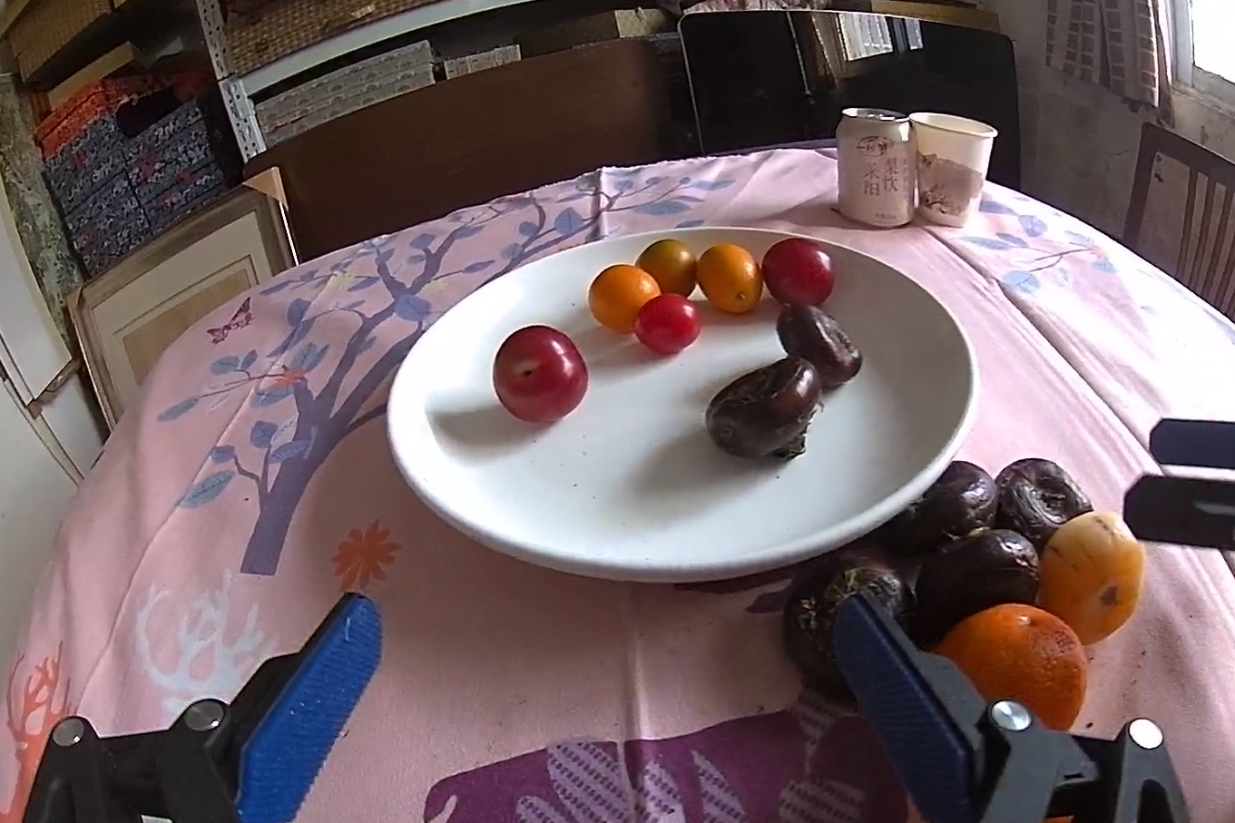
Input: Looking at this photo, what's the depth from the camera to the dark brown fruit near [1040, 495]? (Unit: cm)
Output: 15.3 centimetres
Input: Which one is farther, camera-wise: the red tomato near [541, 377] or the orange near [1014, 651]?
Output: the red tomato
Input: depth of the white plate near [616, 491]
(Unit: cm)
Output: 20.7 centimetres
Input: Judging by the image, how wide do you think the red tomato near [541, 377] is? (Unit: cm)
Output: 3.8 centimetres
